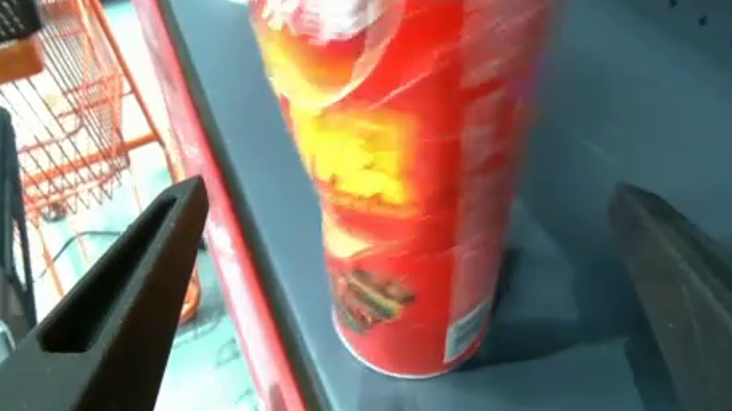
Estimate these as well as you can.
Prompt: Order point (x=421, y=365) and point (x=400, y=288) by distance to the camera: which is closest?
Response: Point (x=400, y=288).

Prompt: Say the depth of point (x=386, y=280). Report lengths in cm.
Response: Roughly 16.8 cm.

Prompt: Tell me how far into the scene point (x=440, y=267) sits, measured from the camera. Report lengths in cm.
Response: Roughly 16.1 cm.

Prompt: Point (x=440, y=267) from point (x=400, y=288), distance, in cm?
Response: Roughly 1.6 cm.

